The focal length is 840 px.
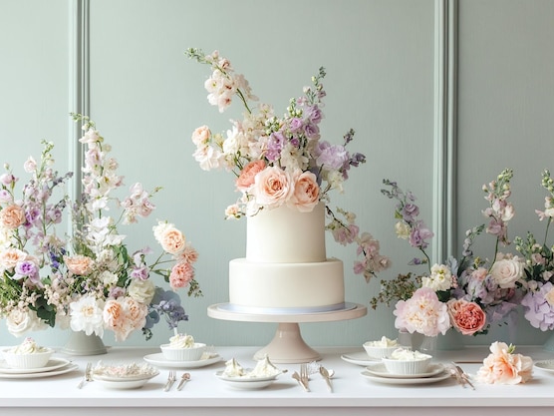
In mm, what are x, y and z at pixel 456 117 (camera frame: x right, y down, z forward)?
(568, -286, 2651)

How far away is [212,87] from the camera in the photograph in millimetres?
2237

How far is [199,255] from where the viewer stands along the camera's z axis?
2646 mm

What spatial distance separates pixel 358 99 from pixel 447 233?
51cm

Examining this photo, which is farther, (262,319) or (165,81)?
(165,81)

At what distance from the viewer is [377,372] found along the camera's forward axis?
2.00 m

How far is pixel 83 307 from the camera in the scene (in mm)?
2231

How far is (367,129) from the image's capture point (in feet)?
8.70

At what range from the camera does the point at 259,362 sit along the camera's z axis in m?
2.00

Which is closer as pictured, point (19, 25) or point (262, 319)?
point (262, 319)

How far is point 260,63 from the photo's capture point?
8.72ft

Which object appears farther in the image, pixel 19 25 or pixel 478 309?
pixel 19 25

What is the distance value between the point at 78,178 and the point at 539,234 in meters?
1.46

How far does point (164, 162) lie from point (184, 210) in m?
0.17

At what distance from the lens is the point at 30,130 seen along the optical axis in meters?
2.67

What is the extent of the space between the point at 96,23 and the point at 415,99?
1.04m

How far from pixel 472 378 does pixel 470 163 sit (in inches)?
32.8

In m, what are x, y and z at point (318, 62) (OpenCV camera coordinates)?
(0.13, -0.46, 2.66)

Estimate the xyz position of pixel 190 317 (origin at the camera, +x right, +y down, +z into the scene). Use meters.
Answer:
(-0.27, 0.34, 2.65)

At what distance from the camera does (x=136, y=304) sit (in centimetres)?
227

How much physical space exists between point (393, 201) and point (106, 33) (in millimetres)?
1049
